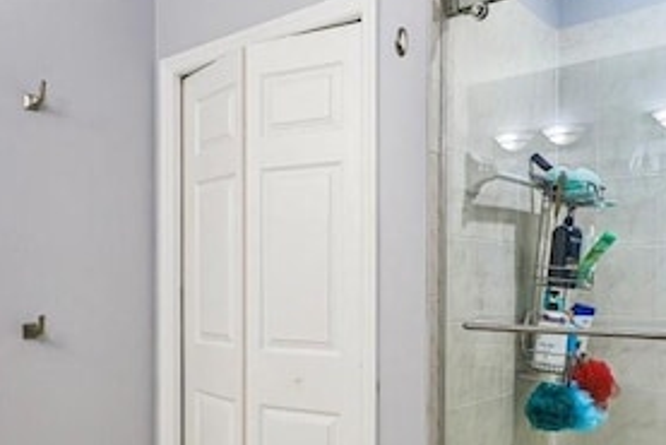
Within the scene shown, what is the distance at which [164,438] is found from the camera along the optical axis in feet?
8.61

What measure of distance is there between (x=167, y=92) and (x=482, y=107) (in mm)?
1218

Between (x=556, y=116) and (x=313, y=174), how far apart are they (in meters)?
0.84

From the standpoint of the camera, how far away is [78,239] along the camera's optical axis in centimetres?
246

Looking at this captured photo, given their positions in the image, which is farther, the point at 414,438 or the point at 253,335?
the point at 253,335

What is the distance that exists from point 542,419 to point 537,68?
45.2 inches

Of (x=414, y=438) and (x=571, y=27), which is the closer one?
(x=414, y=438)

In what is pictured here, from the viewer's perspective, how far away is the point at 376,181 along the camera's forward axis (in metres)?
2.15

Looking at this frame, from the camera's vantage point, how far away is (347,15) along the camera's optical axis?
7.38 ft

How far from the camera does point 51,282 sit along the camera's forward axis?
236 cm

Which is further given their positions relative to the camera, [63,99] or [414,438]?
[63,99]

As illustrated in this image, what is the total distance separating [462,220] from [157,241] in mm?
1228

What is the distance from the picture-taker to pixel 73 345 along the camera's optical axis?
241 centimetres

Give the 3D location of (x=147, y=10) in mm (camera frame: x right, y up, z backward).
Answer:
(-754, 840, -2790)

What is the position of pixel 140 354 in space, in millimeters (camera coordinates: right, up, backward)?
(-771, -528, -2646)

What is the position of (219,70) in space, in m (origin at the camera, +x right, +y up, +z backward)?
(-0.43, 0.55, -2.56)

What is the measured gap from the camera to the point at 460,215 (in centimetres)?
217

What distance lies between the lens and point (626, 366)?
2527 millimetres

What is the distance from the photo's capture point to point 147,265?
107 inches

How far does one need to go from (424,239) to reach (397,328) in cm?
27

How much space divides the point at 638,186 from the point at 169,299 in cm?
169
